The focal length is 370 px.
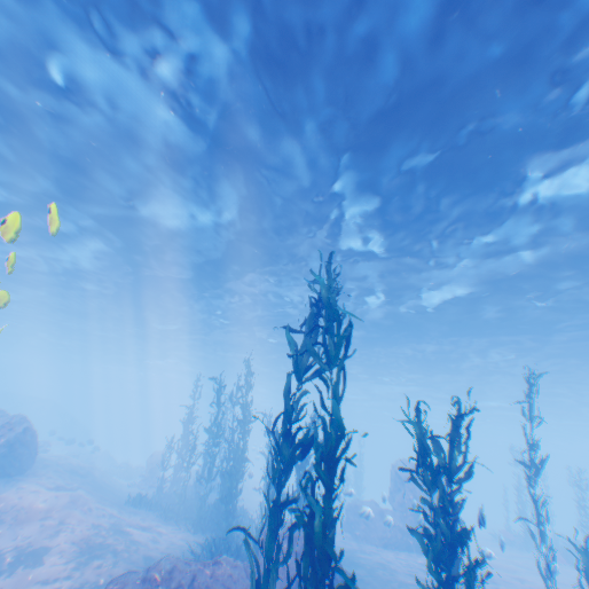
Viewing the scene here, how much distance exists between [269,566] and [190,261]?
1622 cm

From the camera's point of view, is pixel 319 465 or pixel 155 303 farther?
pixel 155 303

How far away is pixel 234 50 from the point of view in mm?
9180

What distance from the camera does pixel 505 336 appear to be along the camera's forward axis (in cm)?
2495

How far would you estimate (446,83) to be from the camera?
9.51 m

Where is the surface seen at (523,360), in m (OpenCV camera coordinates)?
(17.14, 4.90, 28.99)

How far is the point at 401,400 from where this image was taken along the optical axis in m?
50.5

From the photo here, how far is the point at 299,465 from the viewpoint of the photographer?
14907 millimetres

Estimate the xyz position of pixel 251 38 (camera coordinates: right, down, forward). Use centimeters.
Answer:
(-109, -637, 886)

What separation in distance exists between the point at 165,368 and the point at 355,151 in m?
47.6

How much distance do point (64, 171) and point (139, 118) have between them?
5197mm

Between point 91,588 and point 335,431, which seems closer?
point 335,431

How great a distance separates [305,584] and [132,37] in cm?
1246

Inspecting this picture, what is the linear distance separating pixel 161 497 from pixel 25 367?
68929mm

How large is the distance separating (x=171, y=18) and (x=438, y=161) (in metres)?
8.63

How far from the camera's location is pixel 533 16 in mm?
8001

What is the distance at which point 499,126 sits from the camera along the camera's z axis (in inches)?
415

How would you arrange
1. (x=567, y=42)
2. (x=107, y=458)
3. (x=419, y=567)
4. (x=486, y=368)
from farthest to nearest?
1. (x=107, y=458)
2. (x=486, y=368)
3. (x=419, y=567)
4. (x=567, y=42)

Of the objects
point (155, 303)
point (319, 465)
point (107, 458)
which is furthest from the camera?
point (107, 458)

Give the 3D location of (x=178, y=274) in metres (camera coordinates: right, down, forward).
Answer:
(-7.21, -1.27, 22.11)

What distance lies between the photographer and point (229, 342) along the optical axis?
34764 millimetres

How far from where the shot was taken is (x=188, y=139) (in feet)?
39.6

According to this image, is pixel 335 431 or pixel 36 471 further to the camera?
pixel 36 471
